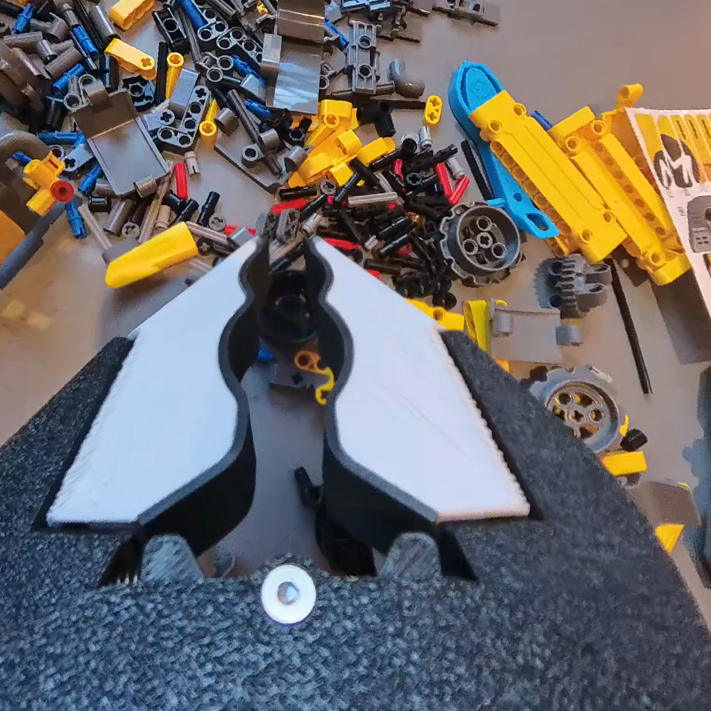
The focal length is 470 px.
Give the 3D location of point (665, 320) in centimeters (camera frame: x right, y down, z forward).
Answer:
(14.6, -2.0, 25.3)

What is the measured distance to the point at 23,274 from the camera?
17.2 centimetres

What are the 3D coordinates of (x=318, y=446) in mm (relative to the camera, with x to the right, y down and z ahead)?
(-18, 36, 202)

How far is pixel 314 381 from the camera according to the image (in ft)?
0.64

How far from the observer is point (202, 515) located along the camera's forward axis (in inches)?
2.73

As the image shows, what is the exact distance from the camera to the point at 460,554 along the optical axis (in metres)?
0.07

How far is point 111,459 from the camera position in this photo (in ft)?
0.23

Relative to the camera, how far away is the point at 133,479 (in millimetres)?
67

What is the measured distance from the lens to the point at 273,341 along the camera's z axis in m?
0.18

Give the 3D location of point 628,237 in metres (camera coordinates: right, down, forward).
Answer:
(0.122, -0.057, 0.233)

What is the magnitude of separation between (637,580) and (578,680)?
0.02 meters

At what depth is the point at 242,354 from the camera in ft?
0.33

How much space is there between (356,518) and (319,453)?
0.12 m

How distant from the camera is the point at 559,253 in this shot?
0.775ft
